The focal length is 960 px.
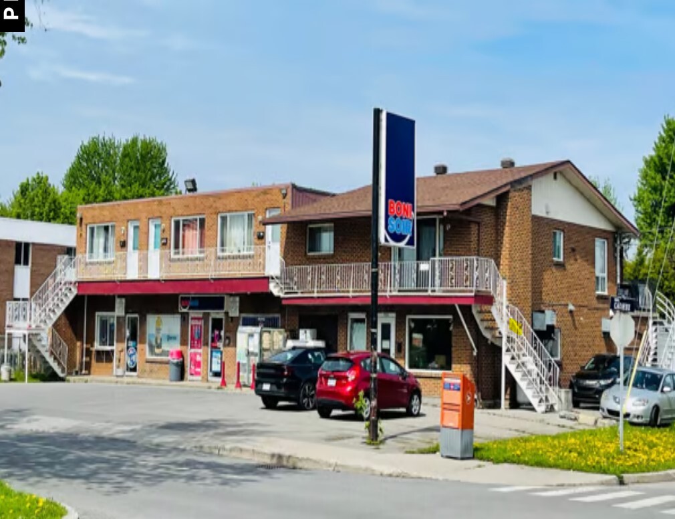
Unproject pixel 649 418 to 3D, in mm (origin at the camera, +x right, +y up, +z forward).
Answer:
(8015, -4080, 24562)

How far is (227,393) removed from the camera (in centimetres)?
3173

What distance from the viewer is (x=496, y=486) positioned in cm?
1488

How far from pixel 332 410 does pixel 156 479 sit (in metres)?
11.4

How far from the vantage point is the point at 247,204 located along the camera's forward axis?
3628cm

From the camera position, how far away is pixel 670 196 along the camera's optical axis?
52594 mm

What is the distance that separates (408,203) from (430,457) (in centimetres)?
596

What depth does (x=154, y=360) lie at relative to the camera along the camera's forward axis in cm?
3931

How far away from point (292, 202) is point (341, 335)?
216 inches

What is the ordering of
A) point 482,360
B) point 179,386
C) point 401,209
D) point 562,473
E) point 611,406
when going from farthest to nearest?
point 179,386, point 482,360, point 611,406, point 401,209, point 562,473

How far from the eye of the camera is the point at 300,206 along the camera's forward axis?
34.7 metres

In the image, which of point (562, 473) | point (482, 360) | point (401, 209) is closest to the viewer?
point (562, 473)

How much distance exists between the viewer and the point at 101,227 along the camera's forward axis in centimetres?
4228

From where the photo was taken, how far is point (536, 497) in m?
13.7

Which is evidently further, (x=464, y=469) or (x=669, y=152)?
(x=669, y=152)

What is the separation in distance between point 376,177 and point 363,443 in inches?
216

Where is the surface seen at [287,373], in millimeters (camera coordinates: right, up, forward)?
(-1324, -2989, 25062)

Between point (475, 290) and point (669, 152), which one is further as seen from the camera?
point (669, 152)

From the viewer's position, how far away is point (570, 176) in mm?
34406

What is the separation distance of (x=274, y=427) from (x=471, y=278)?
30.3 feet

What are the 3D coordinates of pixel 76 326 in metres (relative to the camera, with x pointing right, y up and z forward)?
(-11.59, -2.98, 42.44)

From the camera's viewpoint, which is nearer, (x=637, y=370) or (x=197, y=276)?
(x=637, y=370)

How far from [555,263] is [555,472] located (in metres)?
18.3
